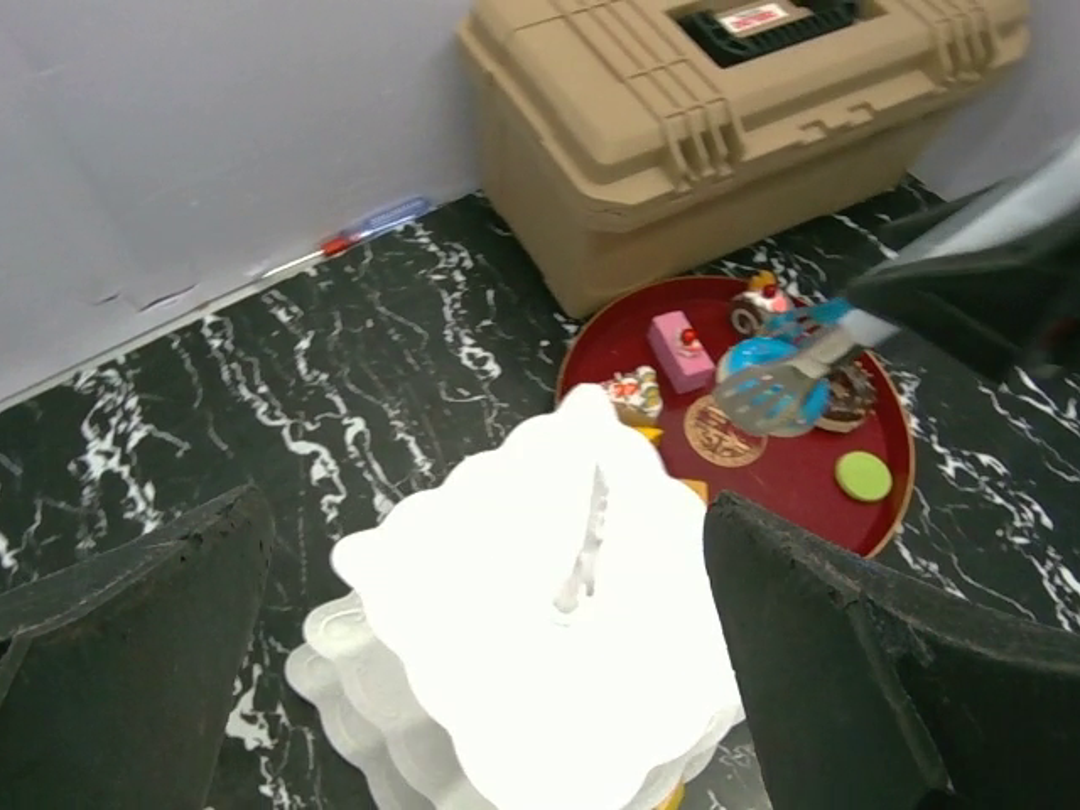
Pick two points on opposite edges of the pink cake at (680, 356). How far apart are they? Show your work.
True span ≈ 7.1 cm
Endpoints: (658, 318), (699, 388)
Apparent span = √((699 − 658)² + (388 − 318)²) = 81 px
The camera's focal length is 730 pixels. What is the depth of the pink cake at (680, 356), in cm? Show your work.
Depth = focal length × true span ÷ apparent span = 730 × 7.1 ÷ 81 = 64.0 cm
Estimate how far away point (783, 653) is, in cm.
10.8
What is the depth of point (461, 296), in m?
0.70
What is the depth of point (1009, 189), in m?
0.30
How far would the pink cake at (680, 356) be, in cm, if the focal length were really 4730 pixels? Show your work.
Depth = focal length × true span ÷ apparent span = 4730 × 7.1 ÷ 81 = 414.6 cm
